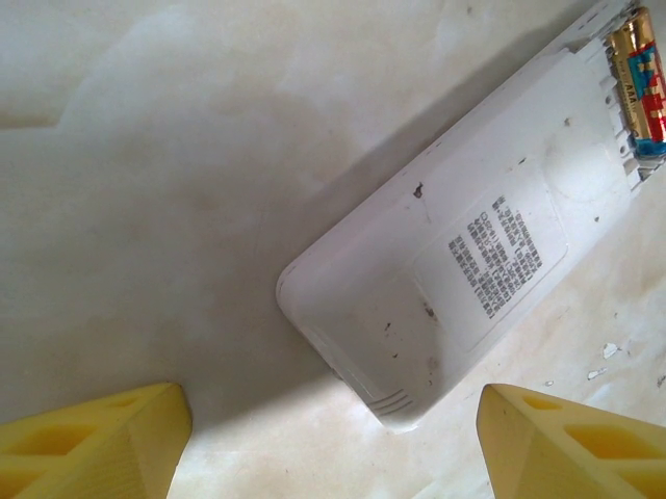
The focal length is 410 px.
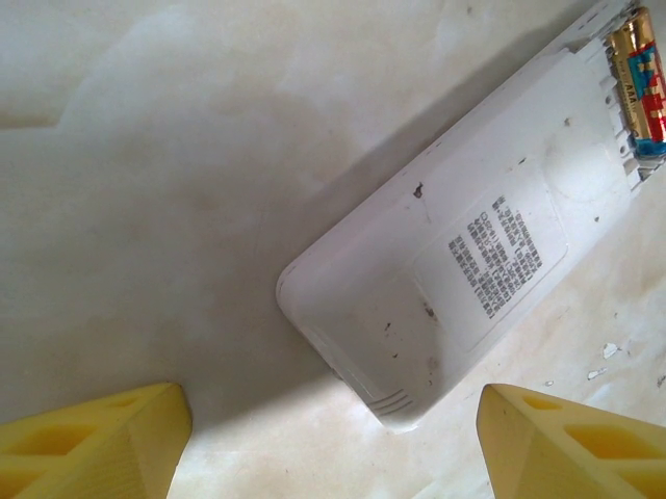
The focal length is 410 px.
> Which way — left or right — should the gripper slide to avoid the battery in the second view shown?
left
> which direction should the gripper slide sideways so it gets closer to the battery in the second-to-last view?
right
